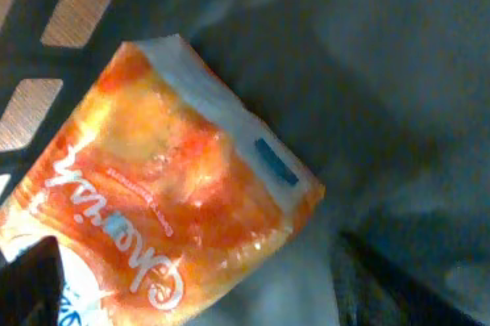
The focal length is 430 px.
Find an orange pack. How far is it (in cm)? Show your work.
Location: (166, 188)
Edge pixels: (66, 276), (242, 107)
Size in the image = √((242 - 66)² + (276 - 107)²) = 244 px
Physical size ≈ 5.4 cm
Distance = focal length × physical size / size in the image = 430 × 5.4 / 244 = 9.5 cm
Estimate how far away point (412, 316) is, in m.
0.063
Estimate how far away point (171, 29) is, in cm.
10.7
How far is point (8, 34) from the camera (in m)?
0.086
